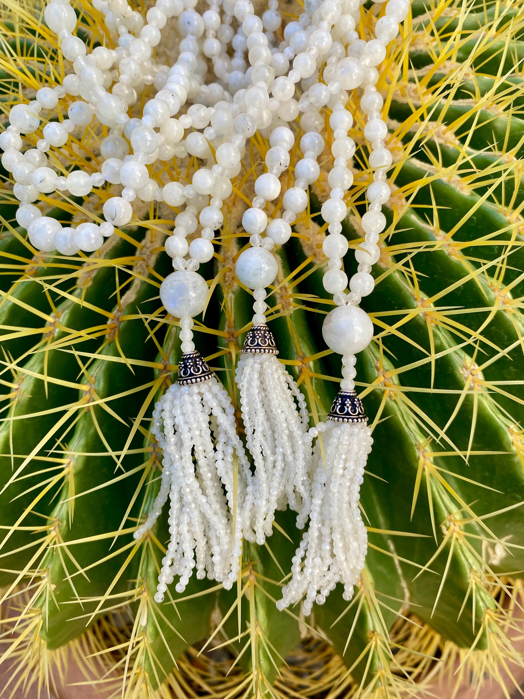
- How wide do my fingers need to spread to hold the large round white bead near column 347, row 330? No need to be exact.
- 15 mm.
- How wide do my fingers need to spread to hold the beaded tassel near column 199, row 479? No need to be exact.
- 27 mm.
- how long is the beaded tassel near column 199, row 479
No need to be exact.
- 71 mm.
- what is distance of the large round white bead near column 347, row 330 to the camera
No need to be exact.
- 223 mm.
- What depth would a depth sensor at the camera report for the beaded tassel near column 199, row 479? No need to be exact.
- 237 mm.
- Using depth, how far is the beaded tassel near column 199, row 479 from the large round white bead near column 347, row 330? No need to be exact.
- 68 mm.
